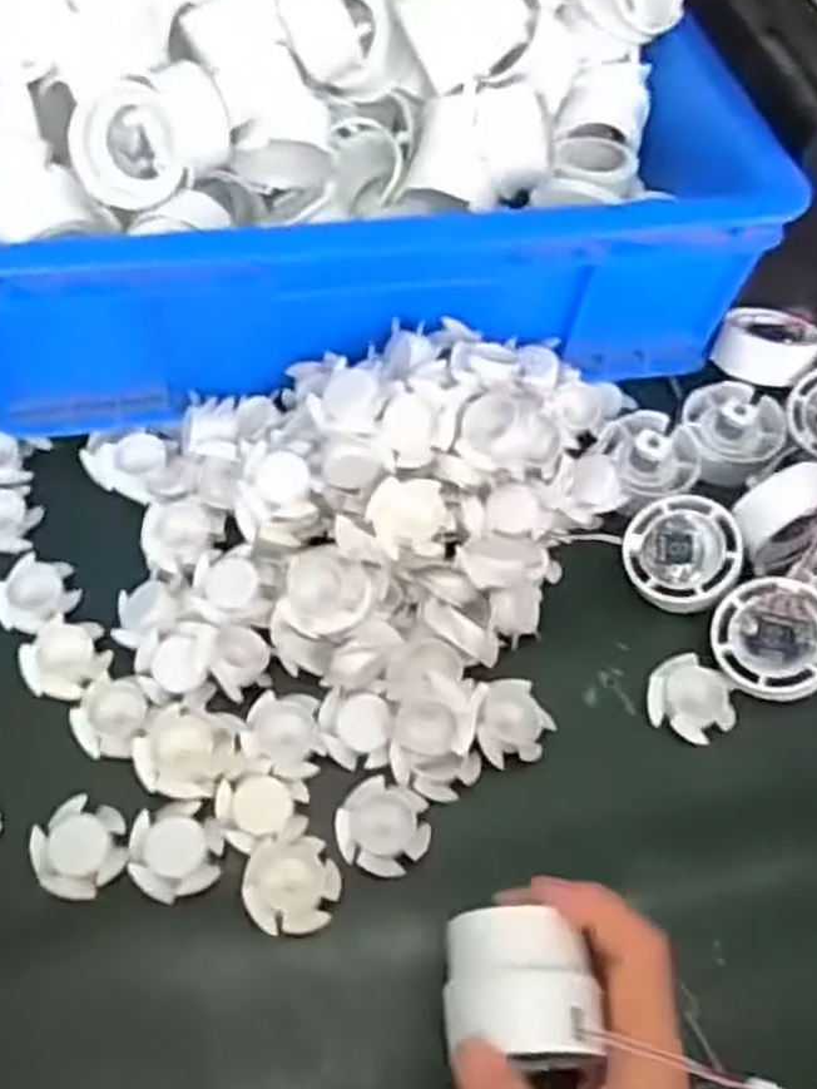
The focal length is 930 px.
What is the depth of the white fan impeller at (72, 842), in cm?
40.9
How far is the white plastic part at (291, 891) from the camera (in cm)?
40.0
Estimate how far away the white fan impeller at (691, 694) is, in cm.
44.1
